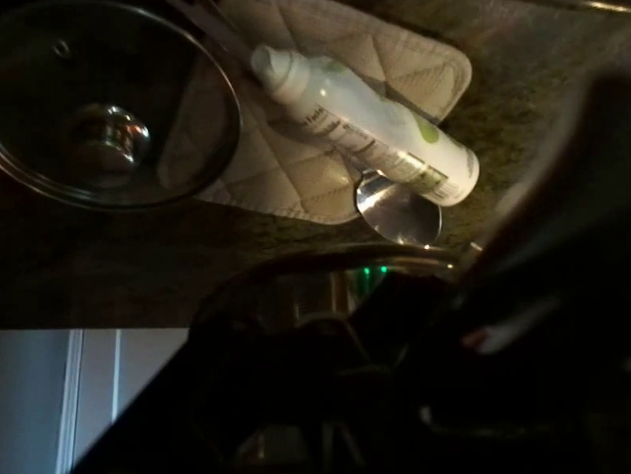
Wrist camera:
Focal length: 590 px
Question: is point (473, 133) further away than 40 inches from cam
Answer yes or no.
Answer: no

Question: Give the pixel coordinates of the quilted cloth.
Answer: (301, 167)

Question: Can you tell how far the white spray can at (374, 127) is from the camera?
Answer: In this image, the depth of the white spray can at (374, 127) is roughly 16.7 inches.

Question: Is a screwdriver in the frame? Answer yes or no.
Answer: no

